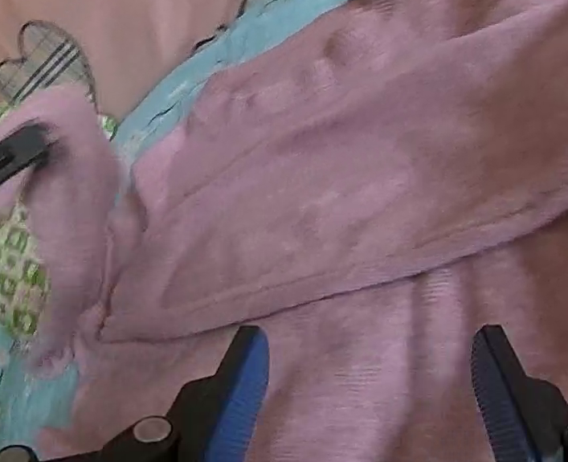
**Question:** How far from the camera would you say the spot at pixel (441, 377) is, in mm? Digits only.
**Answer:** 177

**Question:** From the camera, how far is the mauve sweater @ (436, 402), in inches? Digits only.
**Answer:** 6.8

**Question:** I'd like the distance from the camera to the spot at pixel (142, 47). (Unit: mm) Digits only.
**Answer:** 593

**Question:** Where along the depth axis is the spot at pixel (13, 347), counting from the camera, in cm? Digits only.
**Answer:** 52.8

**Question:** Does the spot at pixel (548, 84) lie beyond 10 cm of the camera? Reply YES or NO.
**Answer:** YES

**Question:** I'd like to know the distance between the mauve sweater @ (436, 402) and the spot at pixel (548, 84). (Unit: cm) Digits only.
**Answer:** 14.4

